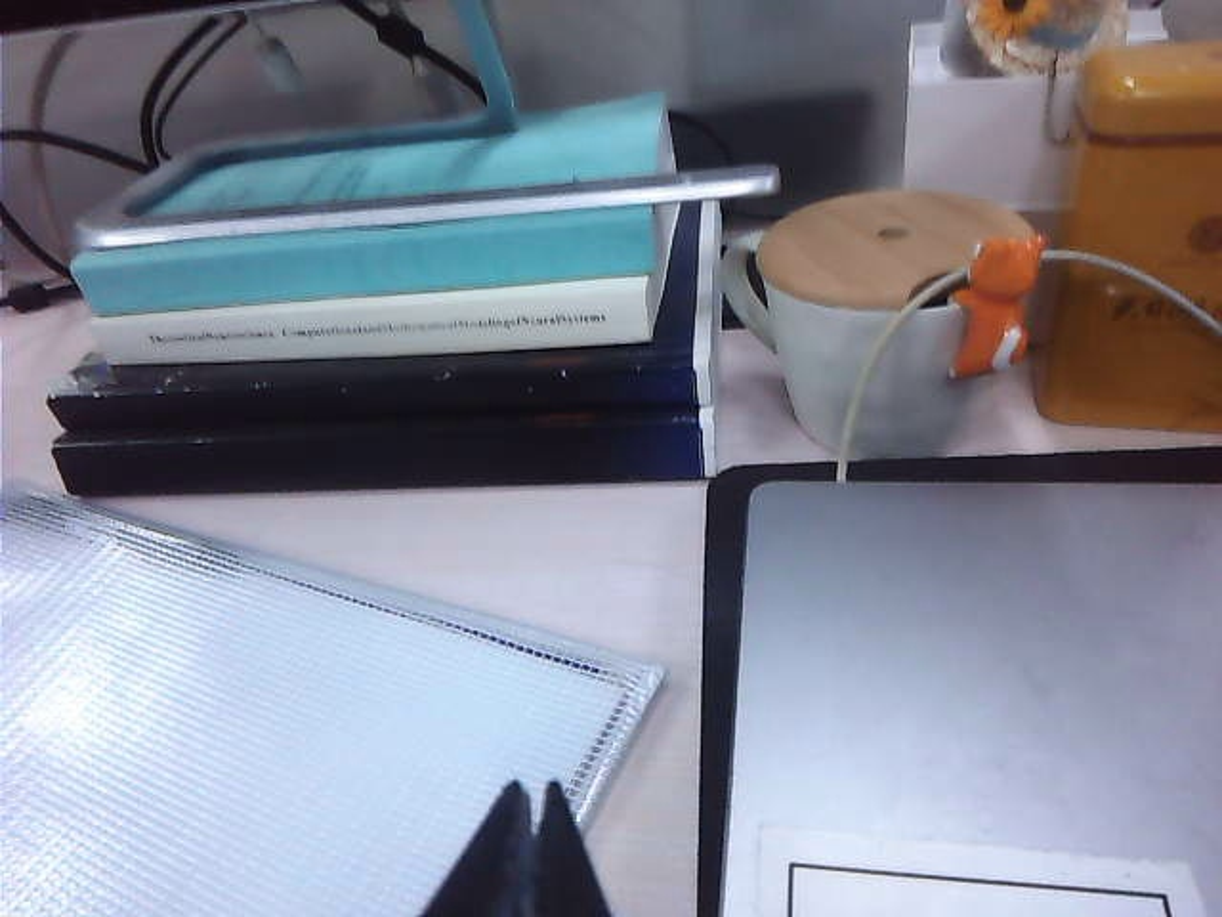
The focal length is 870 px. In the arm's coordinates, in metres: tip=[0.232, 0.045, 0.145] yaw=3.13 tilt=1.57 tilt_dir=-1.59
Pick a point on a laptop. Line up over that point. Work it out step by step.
Laptop: pixel (955, 667)
Where the gripper would land: below the image
Error right in the image ≈ 0.084 m
Error up in the image ≈ 0.107 m
Image right, in the arm's axes = (cos(yaw), sin(yaw)) = (cos(3.13), sin(3.13)) = (-1.000, 0.012)
Image up, in the arm's axes = (-sin(yaw), cos(yaw)) = (-0.012, -1.000)
Move = error right · image right + error up · image up = 0.084 · (-1.000, 0.012) + 0.107 · (-0.012, -1.000) = (-0.085, -0.106) m
Goal = tip + move = (0.232, 0.045) + (-0.085, -0.106) = (0.147, -0.061) m
Length of the move = √((-0.085)² + (-0.106)²) = 0.136 m
Lined up before the move (within 0.02 m)? 0.136 ≥ 0.02, so no
